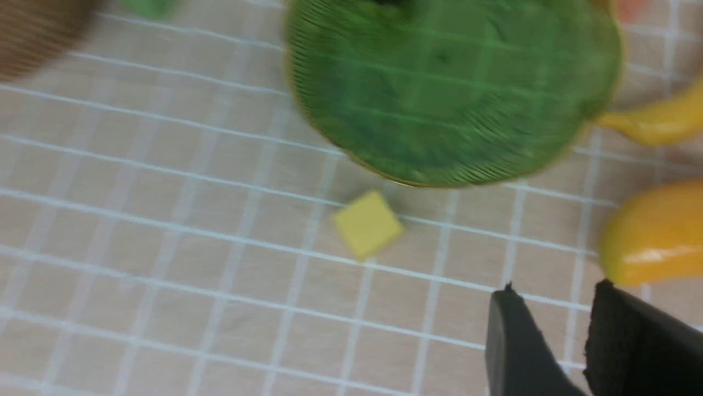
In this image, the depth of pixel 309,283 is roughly 34.5 cm.
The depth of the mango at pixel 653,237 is 30.7 cm.
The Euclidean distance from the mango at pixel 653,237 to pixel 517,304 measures 25.7 cm.
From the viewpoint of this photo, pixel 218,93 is 38.6 cm away.
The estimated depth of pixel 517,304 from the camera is 9.7 cm.
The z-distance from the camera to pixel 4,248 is 35.3 cm.
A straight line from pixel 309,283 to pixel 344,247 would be 3.5 cm long.
